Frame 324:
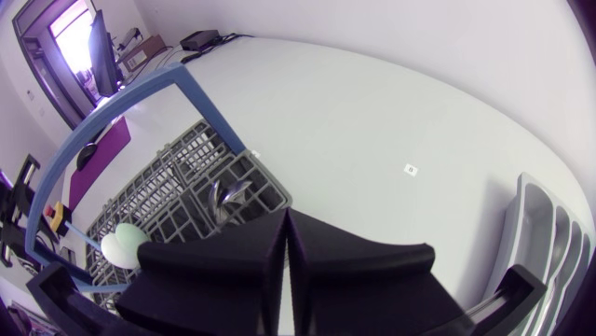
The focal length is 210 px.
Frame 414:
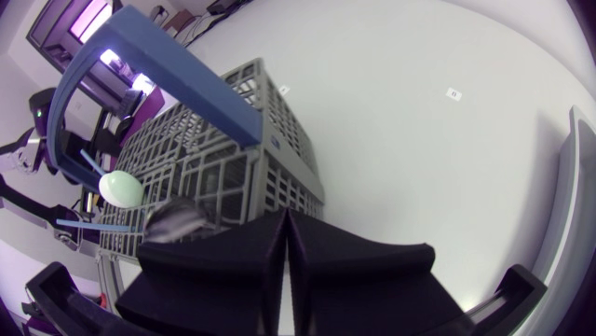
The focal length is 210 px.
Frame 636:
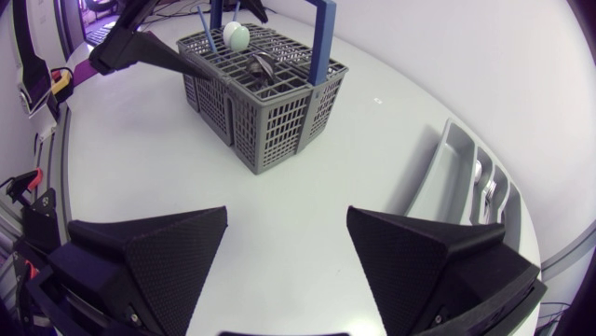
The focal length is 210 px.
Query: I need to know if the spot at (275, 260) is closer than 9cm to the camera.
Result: no
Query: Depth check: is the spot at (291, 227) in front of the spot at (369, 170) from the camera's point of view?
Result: yes
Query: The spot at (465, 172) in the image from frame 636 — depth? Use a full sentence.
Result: The distance between the lens and the spot at (465, 172) in the image from frame 636 is 29cm.
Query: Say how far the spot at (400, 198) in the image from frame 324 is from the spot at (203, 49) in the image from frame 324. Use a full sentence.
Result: From the spot at (400, 198) in the image from frame 324 to the spot at (203, 49) in the image from frame 324 it is 90cm.
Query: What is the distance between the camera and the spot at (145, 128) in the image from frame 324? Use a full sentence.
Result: Along the camera's viewing axis, the spot at (145, 128) in the image from frame 324 is 49cm out.
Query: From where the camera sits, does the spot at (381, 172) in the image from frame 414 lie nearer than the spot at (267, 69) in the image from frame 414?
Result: yes
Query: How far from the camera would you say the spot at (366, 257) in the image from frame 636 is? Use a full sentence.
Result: Seen from the camera, the spot at (366, 257) in the image from frame 636 lies at a depth of 8cm.
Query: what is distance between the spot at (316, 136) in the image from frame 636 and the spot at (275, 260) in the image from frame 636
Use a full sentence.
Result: The spot at (316, 136) in the image from frame 636 and the spot at (275, 260) in the image from frame 636 sit about 19cm from each other.
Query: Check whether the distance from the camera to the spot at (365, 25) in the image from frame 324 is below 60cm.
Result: yes
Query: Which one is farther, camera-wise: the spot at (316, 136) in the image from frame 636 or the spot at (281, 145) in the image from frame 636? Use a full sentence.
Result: When the spot at (316, 136) in the image from frame 636 and the spot at (281, 145) in the image from frame 636 are compared by camera distance, the farther is the spot at (316, 136) in the image from frame 636.
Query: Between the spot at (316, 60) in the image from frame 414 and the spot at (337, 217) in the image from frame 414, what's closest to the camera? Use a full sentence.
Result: Weighing the spot at (316, 60) in the image from frame 414 against the spot at (337, 217) in the image from frame 414 for camera distance, the nearer is the spot at (337, 217) in the image from frame 414.
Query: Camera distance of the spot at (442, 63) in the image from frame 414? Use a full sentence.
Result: The spot at (442, 63) in the image from frame 414 is at a depth of 20cm.
